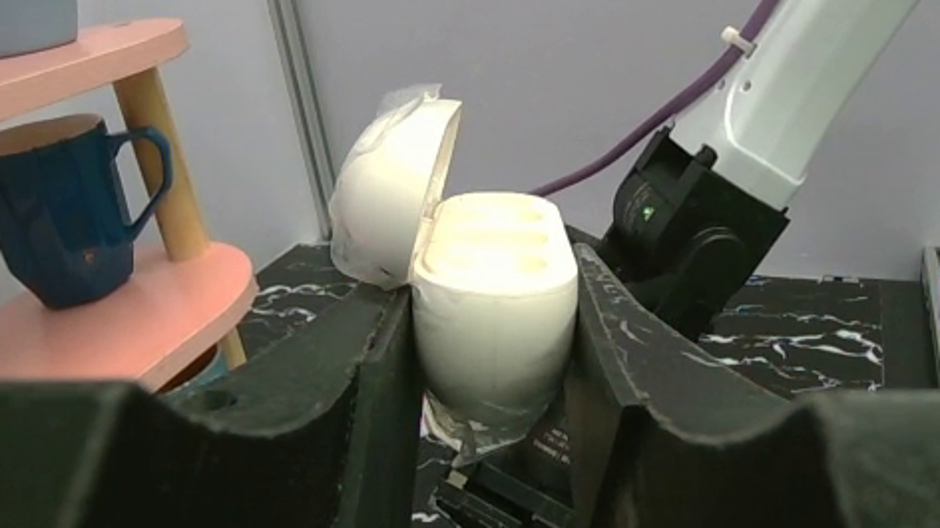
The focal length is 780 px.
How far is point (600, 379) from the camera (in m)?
0.084
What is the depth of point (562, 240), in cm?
12.6
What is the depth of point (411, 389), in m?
0.081
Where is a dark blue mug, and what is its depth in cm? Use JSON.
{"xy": [62, 206], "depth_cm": 46.3}
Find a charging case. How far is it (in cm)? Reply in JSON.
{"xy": [492, 285], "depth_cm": 11.1}
